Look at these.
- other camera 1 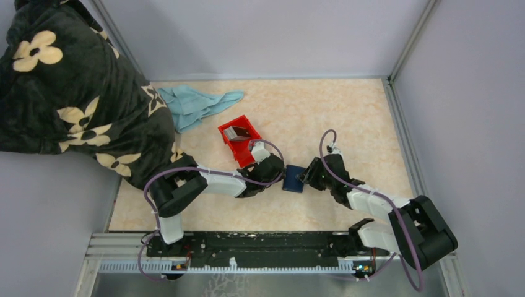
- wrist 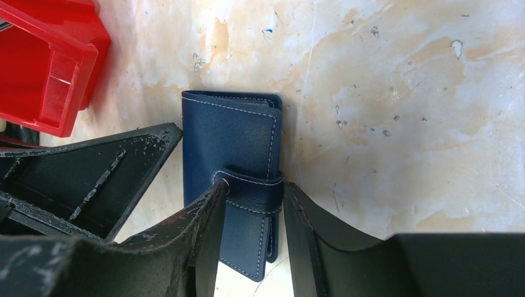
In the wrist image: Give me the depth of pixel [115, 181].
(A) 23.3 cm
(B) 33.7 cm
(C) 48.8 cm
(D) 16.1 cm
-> D
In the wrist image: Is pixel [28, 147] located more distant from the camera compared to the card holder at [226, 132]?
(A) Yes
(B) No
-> A
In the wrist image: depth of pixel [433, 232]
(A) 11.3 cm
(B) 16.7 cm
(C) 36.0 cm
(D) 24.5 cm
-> A
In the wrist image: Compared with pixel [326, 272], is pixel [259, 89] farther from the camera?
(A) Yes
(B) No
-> A
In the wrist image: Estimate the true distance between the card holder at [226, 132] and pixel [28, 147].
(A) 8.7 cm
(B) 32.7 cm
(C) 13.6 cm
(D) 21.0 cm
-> C
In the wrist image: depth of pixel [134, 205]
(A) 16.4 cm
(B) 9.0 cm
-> A
